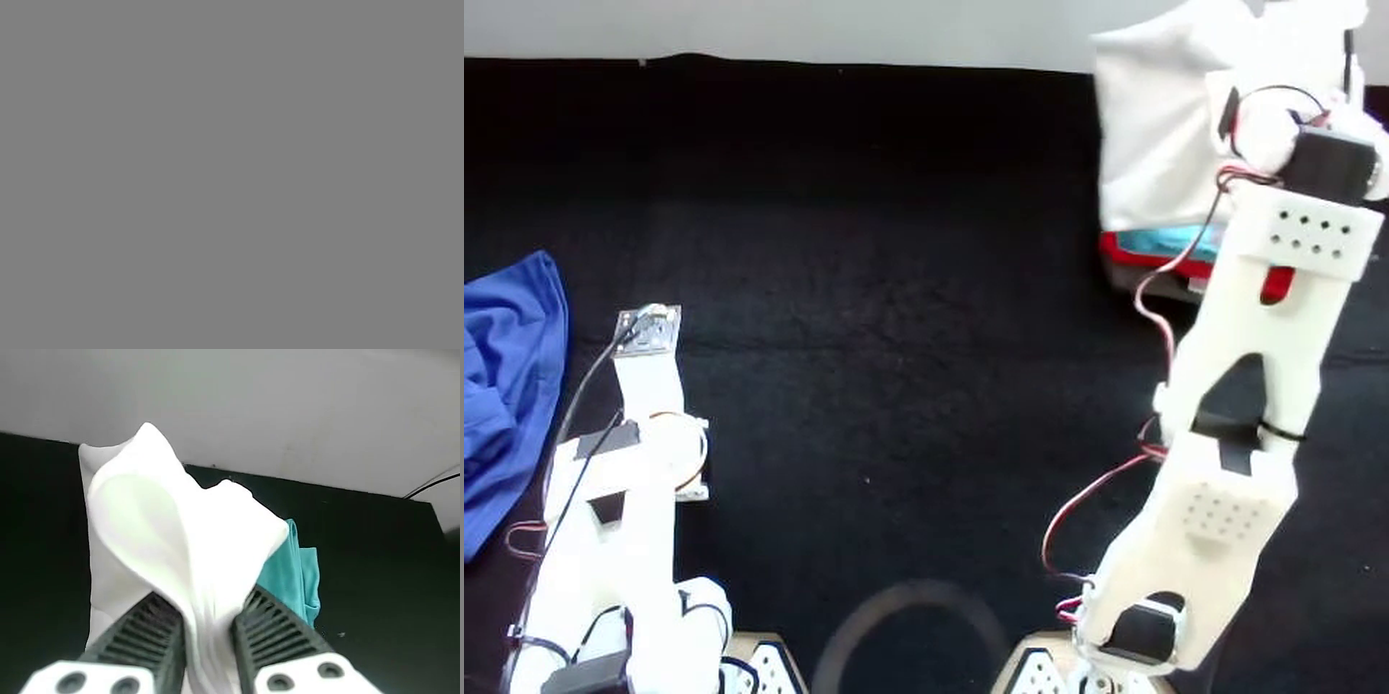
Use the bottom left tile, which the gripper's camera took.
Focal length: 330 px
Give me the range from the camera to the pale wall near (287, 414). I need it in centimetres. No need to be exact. 33 cm, roughly.
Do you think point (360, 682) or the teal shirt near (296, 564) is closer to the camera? Point (360, 682).
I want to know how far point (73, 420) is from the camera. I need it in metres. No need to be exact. Maybe 0.35 m.
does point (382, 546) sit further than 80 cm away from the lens no
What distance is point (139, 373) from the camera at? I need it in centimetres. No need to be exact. About 30 cm.
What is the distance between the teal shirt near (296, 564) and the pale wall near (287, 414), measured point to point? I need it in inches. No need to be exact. approx 6 in
